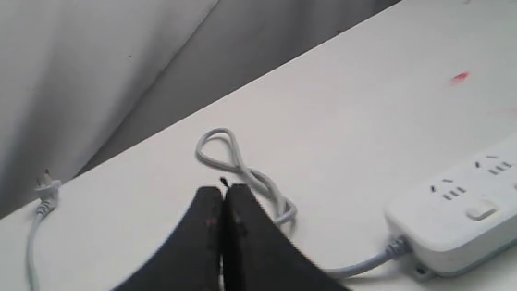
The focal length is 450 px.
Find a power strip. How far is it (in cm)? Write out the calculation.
Pixel: (470, 222)
Opposite edges: (447, 171), (492, 255)
Apparent size = √((492 − 447)² + (255 − 171)²) = 95 px
True size ≈ 7.1 cm
Depth = focal length × true size / apparent size = 450 × 7.1 / 95 = 33.6 cm
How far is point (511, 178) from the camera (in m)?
0.329
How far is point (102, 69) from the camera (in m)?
0.949
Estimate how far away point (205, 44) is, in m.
1.053
